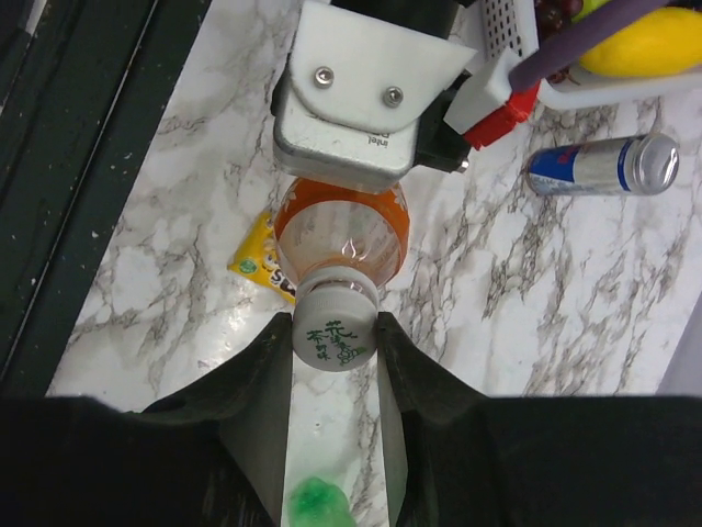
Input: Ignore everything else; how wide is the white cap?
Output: 3cm
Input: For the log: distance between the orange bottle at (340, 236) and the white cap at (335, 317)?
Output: 4cm
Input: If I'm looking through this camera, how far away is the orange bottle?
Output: 16cm
